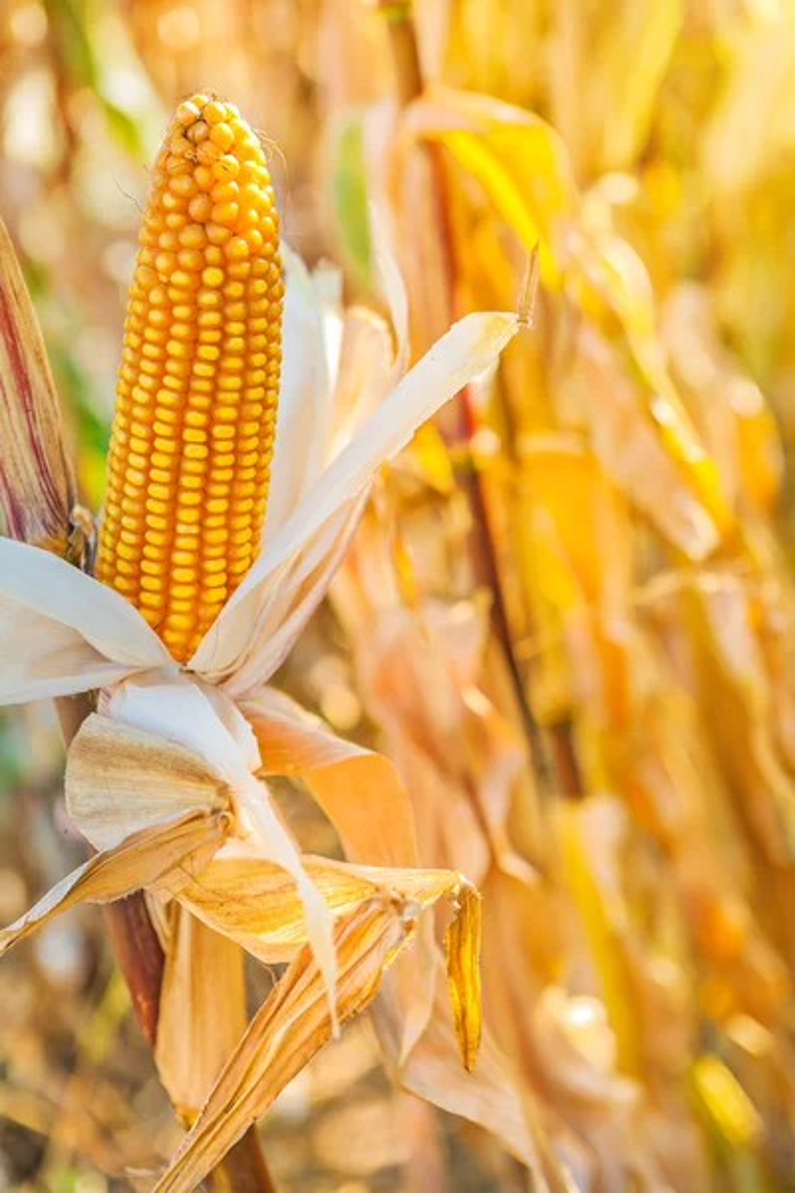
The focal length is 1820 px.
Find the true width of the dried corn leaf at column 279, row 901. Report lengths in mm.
About 31mm

